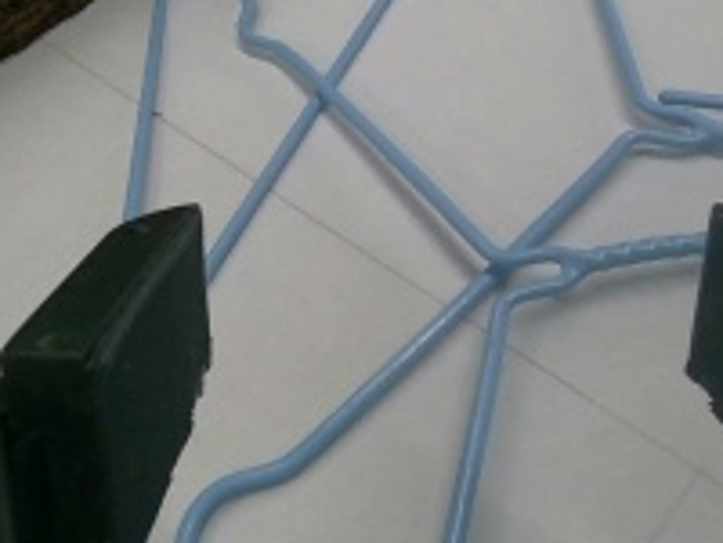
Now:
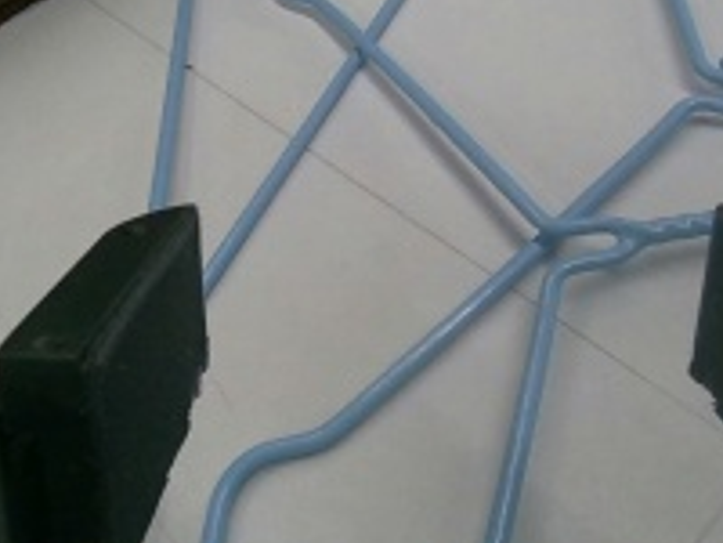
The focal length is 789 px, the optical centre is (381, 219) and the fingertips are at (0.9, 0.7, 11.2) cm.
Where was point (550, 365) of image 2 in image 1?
[500, 389]
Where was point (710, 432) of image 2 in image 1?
[653, 449]
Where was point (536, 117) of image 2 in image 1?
[487, 154]
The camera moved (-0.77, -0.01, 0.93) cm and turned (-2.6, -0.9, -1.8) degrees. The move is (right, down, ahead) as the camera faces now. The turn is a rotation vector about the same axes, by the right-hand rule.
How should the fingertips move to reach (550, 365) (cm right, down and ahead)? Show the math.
Match in image 1: (500, 389)
Lens distortion: small
With the camera's turn undone = (500, 389) rotated by (2.6, 0.9, 1.8) degrees = (507, 356)
Shift in x = 507 − 550 = -43 px
Pixels from centre = 507 − 381 = 126 px
Depth = (focal length × move right − pixels from centre × move ahead) ÷ shift = (789 × (-0.77) − 126 × 0.93) ÷ (-43) = (-607.53 − 117.18) ÷ (-43) = -724.71 ÷ (-43) = 16.9 cm
Right of the camera = (x − centre x) × depth ÷ focal length = (550 − 381) × 16.9 ÷ 789 = 3.6 cm
Down from the camera = (y − centre y) × depth ÷ focal length = (365 − 219) × 16.9 ÷ 789 = 3.1 cm
Offset = (right, down, depth) − fingertips = (3.6, 3.1, 16.9) − (0.9, 0.7, 11.2) = (2.7, 2.4, 5.7) cm
Between the fingers? no
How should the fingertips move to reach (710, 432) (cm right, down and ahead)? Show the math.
Match in image 1: (653, 449)
Lens distortion: small
With the camera's turn undone = (653, 449) rotated by (2.6, 0.9, 1.8) degrees = (657, 420)
Shift in x = 657 − 710 = -53 px
Pixels from centre = 657 − 381 = 276 px
Depth = (focal length × move right − pixels from centre × move ahead) ÷ shift = (789 × (-0.77) − 276 × 0.93) ÷ (-53) = (-607.53 − 256.68) ÷ (-53) = -864.21 ÷ (-53) = 16.3 cm
Right of the camera = (x − centre x) × depth ÷ focal length = (710 − 381) × 16.3 ÷ 789 = 6.8 cm
Down from the camera = (y − centre y) × depth ÷ focal length = (432 − 219) × 16.3 ÷ 789 = 4.4 cm
Offset = (right, down, depth) − fingertips = (6.8, 4.4, 16.3) − (0.9, 0.7, 11.2) = (5.9, 3.7, 5.1) cm
Between the fingers? no
